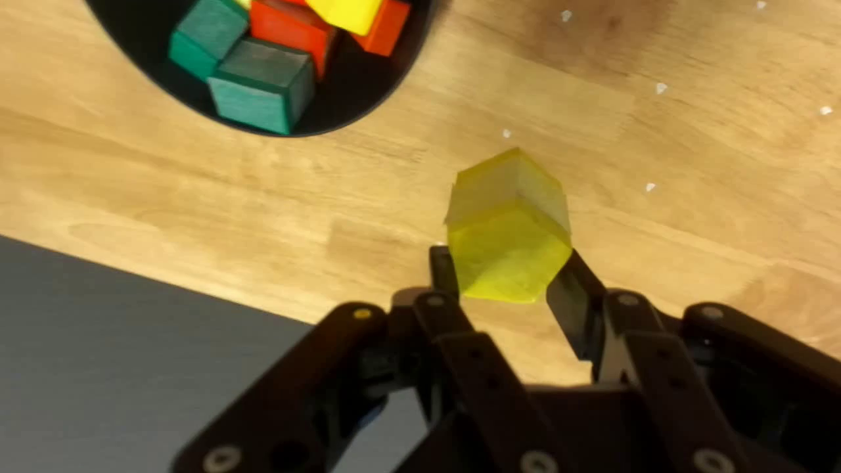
Prompt: Raising the minimum range of a depth filter until one of the green block seen at (261,81) or the small yellow block seen at (509,244) is dropped, which goes first?
(A) the small yellow block
(B) the green block
Response: (A) the small yellow block

Prompt: In a frame centered on the red block seen at (287,25) with image x pointing right, is the x coordinate of the small yellow block seen at (509,244) positive or negative?
(A) negative
(B) positive
Response: (B) positive

Prompt: Starting from the centre of the picture, which direction leads away from the red block seen at (287,25), left or right?
(A) right
(B) left
Response: (A) right

Prompt: Using only one horizontal arrow key, which one, right or left, walks a crosshair from the small yellow block seen at (509,244) onto the green block seen at (261,81)?
(A) right
(B) left
Response: (B) left

Prompt: For the green block seen at (261,81) and the small yellow block seen at (509,244) to be equally far from the camera by moving only the small yellow block seen at (509,244), should the small yellow block seen at (509,244) go away from the camera or toward the camera?
(A) away from the camera
(B) toward the camera
Response: (A) away from the camera

